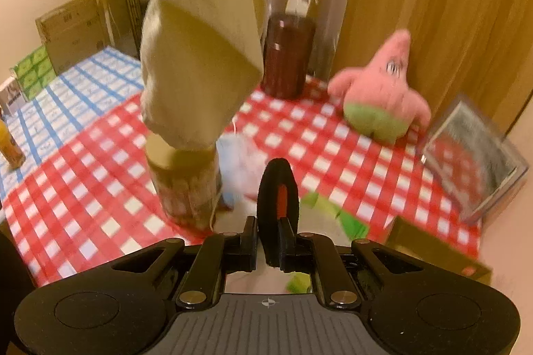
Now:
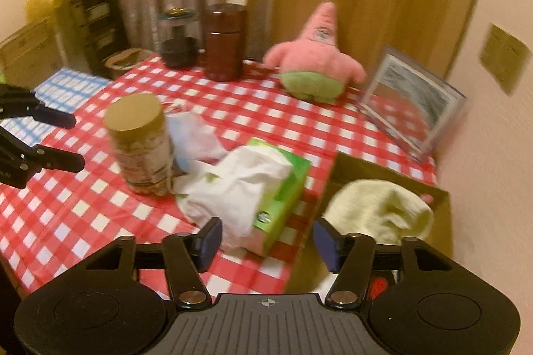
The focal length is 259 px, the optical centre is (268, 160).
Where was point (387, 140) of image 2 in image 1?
[441, 194]
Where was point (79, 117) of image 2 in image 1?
[118, 116]
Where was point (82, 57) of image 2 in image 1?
[131, 37]
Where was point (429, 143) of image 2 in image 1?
[482, 206]
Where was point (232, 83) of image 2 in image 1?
[289, 102]
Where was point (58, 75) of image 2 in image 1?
[103, 53]
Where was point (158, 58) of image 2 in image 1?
hidden
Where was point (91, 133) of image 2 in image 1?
[129, 139]
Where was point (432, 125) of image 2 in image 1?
[490, 187]
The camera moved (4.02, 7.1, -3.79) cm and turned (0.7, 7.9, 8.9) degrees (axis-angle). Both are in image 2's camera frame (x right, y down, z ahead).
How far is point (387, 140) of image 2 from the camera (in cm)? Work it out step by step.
Same point in image 1: (441, 194)
Lens distortion: too large to triangulate
Depth ≈ 54.2 cm
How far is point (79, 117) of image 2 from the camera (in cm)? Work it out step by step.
Same point in image 1: (118, 116)
Lens distortion: too large to triangulate
Depth ≈ 50.6 cm
